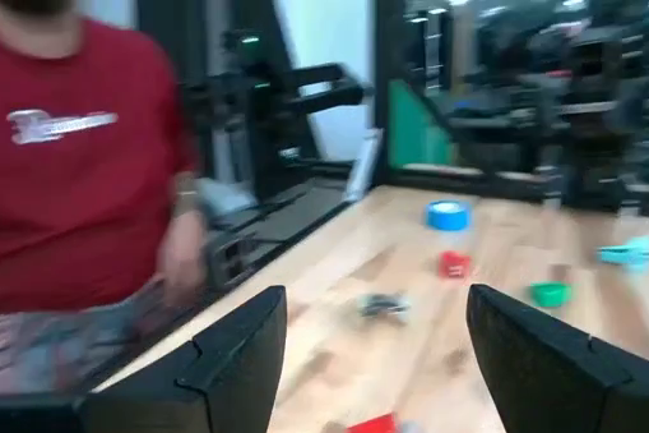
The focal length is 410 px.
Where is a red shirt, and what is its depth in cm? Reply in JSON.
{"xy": [60, 148], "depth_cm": 46.4}
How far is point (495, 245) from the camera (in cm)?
53.5
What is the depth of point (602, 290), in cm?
42.8
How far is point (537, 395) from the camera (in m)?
0.075
